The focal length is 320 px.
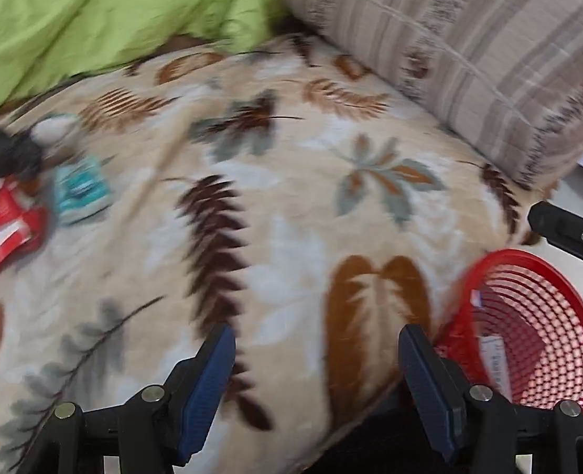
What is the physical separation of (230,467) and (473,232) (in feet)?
1.066

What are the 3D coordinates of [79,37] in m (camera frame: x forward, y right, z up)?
(0.433, -0.419, 0.384)

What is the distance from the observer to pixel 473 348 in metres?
0.211

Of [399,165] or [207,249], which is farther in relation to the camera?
[399,165]

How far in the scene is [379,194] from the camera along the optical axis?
12.78 inches

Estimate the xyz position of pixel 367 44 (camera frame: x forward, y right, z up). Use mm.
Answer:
(514, 135, 362)

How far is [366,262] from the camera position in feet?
0.870

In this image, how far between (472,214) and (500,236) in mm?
53

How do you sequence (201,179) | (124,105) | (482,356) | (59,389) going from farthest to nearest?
(124,105) → (201,179) → (482,356) → (59,389)

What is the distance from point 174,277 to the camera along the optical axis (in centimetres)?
23.0

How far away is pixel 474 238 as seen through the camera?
0.313 metres

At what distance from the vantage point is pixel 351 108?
0.460m

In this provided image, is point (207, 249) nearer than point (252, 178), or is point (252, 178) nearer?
point (207, 249)

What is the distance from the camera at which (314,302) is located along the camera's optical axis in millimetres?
234

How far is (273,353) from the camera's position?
0.207 metres

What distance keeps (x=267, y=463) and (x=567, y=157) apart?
47.4 cm

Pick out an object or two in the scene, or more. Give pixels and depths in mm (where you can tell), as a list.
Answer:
- red wrapper (2, 224)
- green quilt (57, 22)
- teal packet (81, 193): 259 mm
- leaf-patterned blanket (267, 222): 278 mm

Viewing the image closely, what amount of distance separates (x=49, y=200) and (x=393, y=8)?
56.4 centimetres
